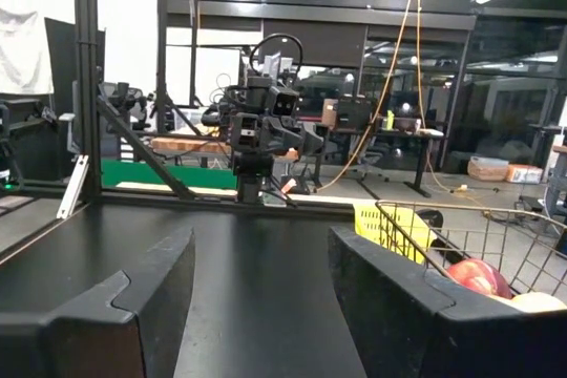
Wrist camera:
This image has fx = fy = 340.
(1) Looking down the gripper's axis, how far ahead of the tips is the fruit at (x=474, y=273)? (Unit: centimeters)
Solution: 25cm
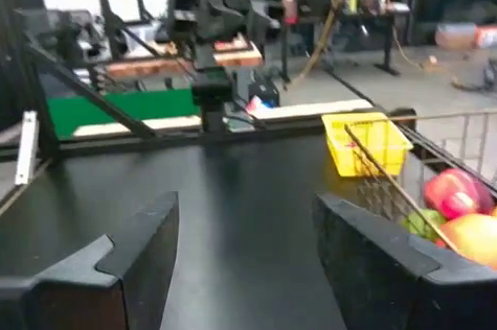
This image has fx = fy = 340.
(2) Looking down the gripper's axis, how far ahead of the tips is the fruit at (x=487, y=238)? (Unit: centimeters)
Solution: 16cm
